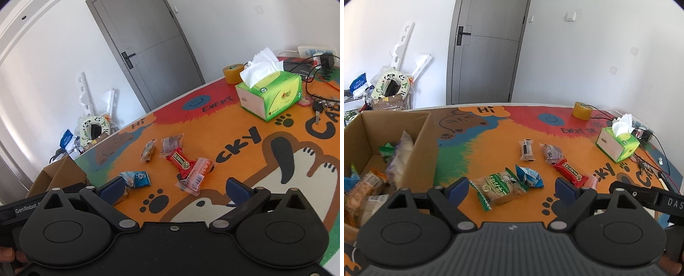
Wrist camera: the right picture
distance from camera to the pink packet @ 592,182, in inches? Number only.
10.5
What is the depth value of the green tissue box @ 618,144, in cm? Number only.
35.6
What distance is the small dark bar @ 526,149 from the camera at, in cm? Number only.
32.5
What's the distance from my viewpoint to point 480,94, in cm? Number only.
192.1
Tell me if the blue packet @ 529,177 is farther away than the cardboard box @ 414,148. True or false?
True.
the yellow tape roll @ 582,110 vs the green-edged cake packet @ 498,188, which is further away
yellow tape roll
